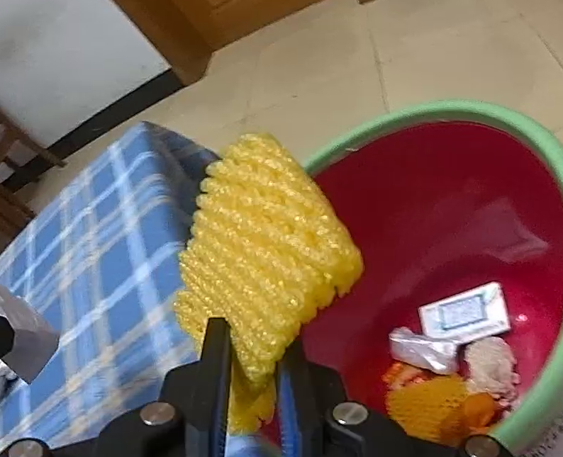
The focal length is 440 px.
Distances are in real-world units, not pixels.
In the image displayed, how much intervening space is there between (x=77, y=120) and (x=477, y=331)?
2.319 metres

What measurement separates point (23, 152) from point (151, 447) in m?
2.784

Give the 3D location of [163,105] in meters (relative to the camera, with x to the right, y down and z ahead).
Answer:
(-0.563, -0.595, 1.984)

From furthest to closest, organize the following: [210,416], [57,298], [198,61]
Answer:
[198,61] → [57,298] → [210,416]

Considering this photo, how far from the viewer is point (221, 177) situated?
0.392ft

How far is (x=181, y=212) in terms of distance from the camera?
34.3 centimetres

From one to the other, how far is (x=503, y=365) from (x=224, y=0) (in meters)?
1.920

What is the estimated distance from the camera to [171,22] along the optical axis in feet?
5.864

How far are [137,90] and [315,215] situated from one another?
2.144m

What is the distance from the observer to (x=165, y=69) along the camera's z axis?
190.9 cm

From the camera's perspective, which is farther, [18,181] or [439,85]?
[18,181]

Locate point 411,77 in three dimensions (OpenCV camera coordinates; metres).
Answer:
(0.378, -0.428, 1.157)

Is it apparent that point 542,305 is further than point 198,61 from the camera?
No

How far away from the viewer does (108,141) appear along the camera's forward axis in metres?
2.112

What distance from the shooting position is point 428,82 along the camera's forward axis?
3.627 feet

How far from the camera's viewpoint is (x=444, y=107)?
257mm

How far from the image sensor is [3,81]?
192.5cm

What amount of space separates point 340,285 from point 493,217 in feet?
0.910

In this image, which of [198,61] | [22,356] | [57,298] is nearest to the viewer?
[22,356]

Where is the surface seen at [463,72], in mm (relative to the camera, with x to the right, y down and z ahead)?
(501, -419, 1059)

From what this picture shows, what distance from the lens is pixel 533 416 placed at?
14.3 centimetres

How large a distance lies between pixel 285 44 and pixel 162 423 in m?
1.780

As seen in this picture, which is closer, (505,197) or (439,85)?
(505,197)
